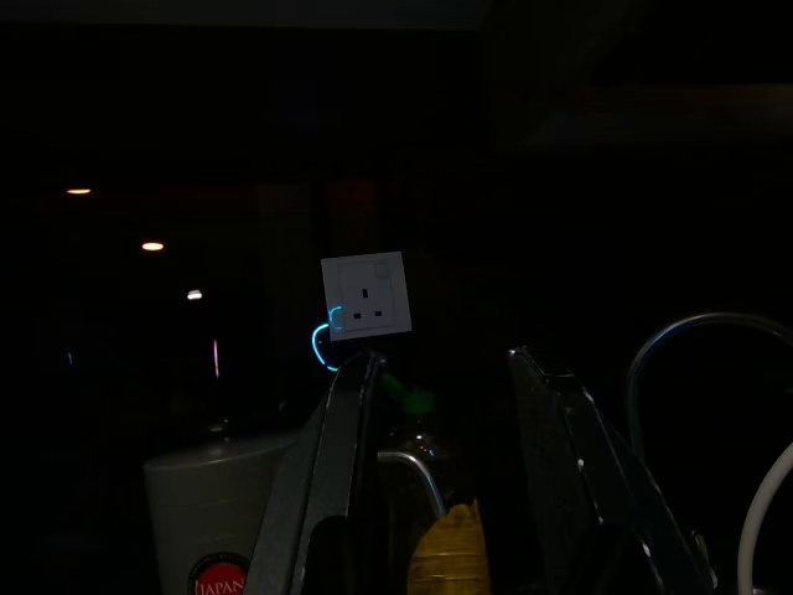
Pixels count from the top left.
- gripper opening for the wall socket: 3.3 in
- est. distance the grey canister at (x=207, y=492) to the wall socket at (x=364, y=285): 9.8 in
